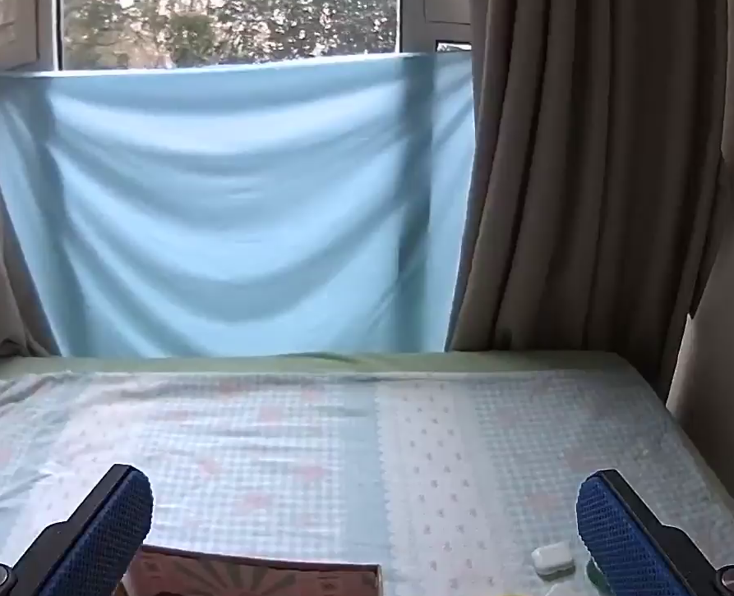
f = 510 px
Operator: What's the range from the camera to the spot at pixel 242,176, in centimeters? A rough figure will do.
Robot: 114 cm
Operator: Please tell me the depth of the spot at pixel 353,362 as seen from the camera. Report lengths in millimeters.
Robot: 1045 mm
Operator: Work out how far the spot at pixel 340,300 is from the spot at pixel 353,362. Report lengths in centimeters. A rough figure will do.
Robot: 27 cm
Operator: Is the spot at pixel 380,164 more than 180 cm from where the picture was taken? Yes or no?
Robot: no
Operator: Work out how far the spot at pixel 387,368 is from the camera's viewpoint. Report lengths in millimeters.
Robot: 1024 mm
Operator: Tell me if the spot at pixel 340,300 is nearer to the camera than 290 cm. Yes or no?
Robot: yes
